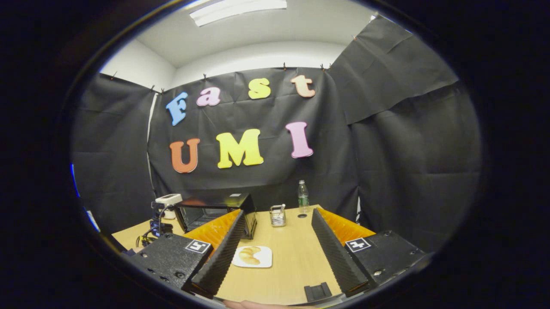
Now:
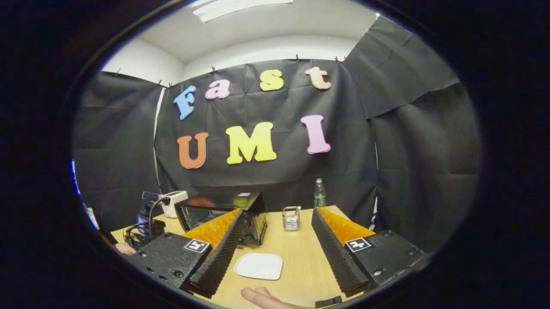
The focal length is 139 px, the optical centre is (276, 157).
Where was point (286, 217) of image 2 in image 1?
[273, 214]
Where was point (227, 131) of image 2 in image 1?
[217, 137]
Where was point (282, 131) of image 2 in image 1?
[268, 137]
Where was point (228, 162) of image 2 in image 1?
[219, 166]
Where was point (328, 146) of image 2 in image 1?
[311, 151]
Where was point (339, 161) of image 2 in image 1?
[321, 164]
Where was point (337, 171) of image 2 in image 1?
[320, 173]
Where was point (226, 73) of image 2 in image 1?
[217, 81]
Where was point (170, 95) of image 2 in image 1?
[163, 101]
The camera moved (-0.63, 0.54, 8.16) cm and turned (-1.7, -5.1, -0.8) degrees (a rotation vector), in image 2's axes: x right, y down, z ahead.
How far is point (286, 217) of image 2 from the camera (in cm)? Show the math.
In image 1: (273, 214)
Lens distortion: too large to triangulate
Depth by eye ≈ 55.4 cm
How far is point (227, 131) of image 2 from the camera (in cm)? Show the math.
In image 1: (217, 137)
Lens distortion: small
With the camera's turn undone = (217, 137) rotated by (1.7, 5.1, 0.8) degrees = (231, 133)
Shift in x = 231 - 227 = 4 px, too small to triangulate
Depth by eye ≈ 97.0 cm
